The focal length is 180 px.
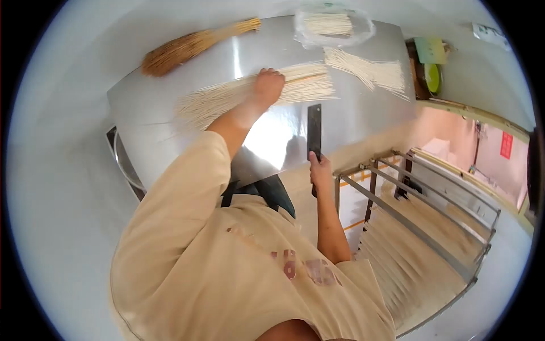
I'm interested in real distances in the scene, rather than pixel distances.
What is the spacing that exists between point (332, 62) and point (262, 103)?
0.37 metres

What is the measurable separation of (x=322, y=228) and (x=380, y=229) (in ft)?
3.92

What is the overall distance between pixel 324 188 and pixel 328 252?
0.18 m

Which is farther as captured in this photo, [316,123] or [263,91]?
[316,123]

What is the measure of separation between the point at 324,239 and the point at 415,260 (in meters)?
1.04

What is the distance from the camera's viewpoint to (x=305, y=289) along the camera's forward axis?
0.22 meters

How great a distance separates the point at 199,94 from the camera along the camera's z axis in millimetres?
498

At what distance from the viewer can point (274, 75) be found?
459mm

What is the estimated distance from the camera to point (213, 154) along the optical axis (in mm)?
276

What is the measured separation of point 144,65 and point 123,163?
100.0 cm

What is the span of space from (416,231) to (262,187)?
1049 millimetres

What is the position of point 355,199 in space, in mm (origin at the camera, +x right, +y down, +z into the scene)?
(829, 276, 1611)

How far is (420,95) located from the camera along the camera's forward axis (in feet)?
3.51

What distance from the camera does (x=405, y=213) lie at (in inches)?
39.33

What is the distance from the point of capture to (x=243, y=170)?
64.1cm

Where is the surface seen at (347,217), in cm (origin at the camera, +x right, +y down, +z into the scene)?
(81.7, 50.2, 175.9)

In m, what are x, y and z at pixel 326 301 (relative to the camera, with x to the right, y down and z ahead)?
(0.081, 0.197, 0.201)

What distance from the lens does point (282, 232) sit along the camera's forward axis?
0.36 meters

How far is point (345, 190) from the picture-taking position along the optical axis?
5.307 feet

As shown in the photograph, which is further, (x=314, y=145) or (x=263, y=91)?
(x=314, y=145)
